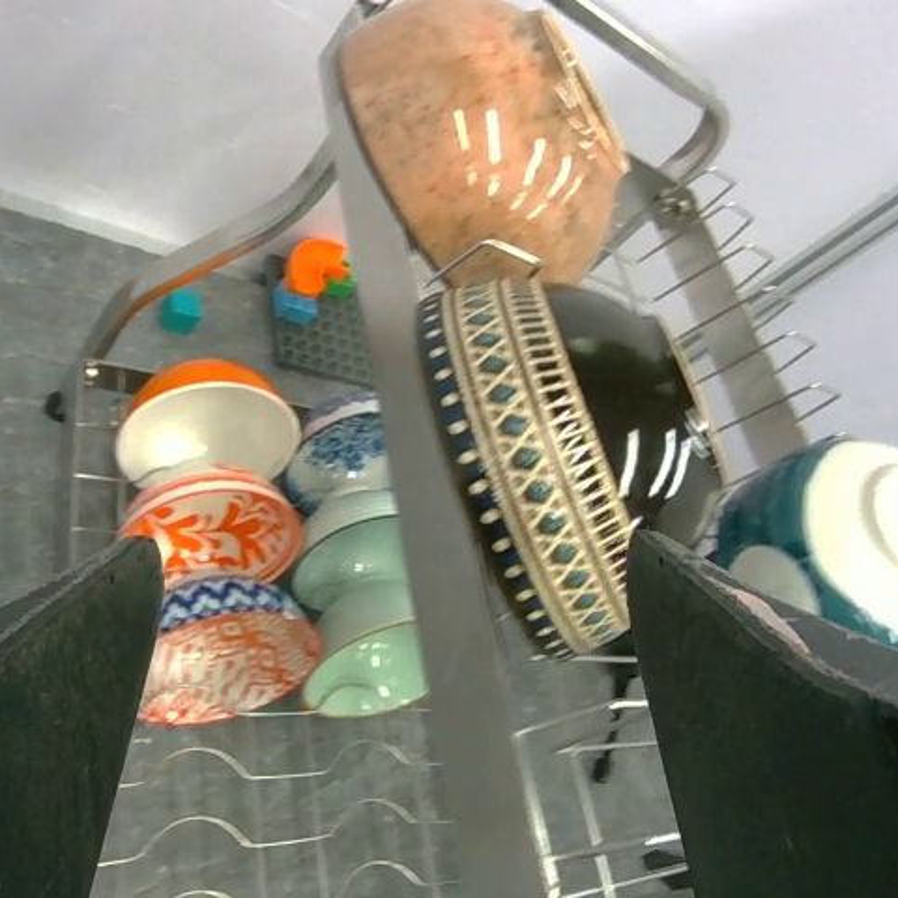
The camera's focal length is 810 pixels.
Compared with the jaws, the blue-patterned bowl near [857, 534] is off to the right.
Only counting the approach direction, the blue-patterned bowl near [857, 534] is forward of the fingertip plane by 8.8 cm.
